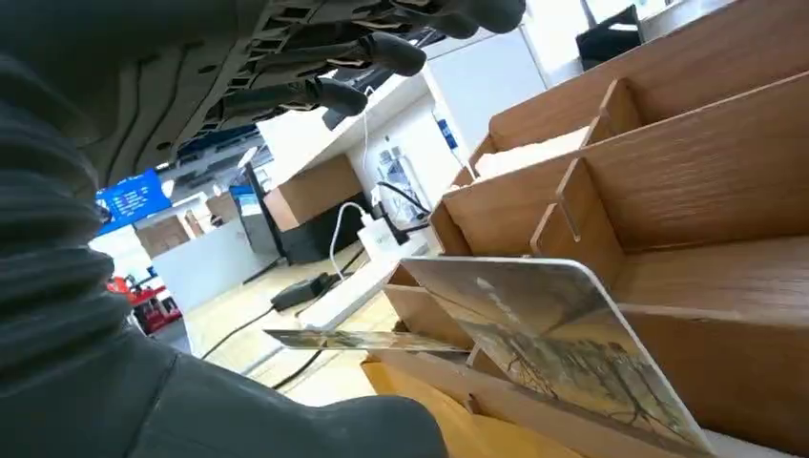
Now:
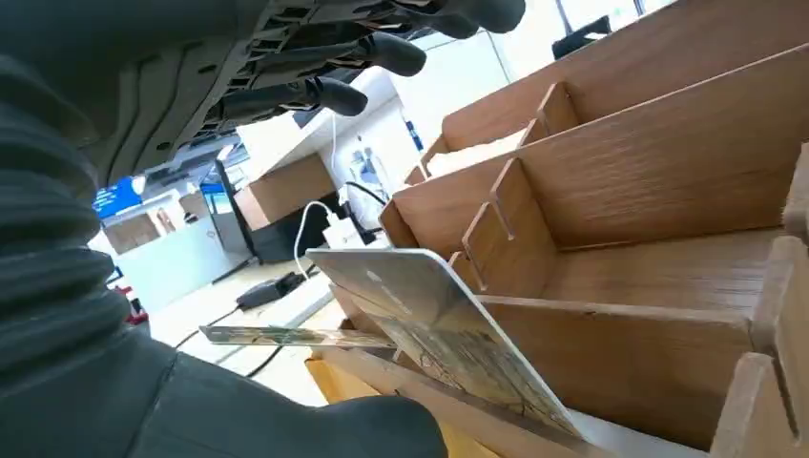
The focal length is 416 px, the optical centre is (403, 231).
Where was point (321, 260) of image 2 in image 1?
[421, 267]
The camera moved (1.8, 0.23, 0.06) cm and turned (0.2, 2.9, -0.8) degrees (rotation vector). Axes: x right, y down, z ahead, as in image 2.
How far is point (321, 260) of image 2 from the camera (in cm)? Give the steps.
In image 1: (421, 267)
Lens distortion: small
Without the rotation = (421, 267) rotated by (-0.2, -2.9, 0.8) degrees = (399, 269)
Parallax in x = 399 - 321 = 78 px
Pixels from centre = 399 - 403 = -4 px
Depth = (focal length × move right - pixels from centre × move ahead) / parallax = (416 × 1.8 - (-4) × 0.06) / 78 = (748.8 - (-0.24)) / 78 = 749.04 / 78 = 9.6 cm
